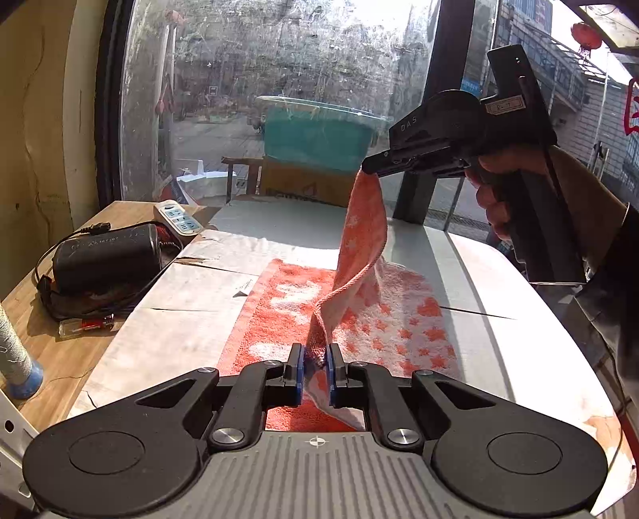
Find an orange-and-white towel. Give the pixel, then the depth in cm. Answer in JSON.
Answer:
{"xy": [383, 315], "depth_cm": 33.4}

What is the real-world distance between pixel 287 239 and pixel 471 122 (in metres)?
0.353

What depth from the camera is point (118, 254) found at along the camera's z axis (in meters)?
0.334

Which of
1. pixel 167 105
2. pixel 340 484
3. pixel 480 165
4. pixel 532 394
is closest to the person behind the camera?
pixel 340 484

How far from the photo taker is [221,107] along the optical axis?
55.2 cm

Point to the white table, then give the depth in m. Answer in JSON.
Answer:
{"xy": [499, 296], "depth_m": 0.450}

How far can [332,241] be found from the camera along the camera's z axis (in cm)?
49.8

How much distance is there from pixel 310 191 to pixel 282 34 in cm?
41.7

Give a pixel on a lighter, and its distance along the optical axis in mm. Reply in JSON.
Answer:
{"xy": [86, 325], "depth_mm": 281}

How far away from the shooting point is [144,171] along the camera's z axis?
2.012 feet

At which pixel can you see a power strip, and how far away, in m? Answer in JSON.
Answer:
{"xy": [178, 216], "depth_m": 0.506}

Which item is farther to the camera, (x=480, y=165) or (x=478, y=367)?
(x=478, y=367)

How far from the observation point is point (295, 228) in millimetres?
517

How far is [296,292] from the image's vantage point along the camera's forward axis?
36.1 centimetres

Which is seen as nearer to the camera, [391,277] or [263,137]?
[391,277]

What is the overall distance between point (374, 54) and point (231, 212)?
45.3cm

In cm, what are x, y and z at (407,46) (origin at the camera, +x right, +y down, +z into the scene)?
(19.6, -50.0, 47.9)

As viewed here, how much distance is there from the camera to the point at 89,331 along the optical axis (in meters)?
0.284

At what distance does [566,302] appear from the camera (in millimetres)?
1686

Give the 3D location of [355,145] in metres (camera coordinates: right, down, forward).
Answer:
(0.090, -0.309, 0.644)

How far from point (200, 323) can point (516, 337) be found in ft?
1.371
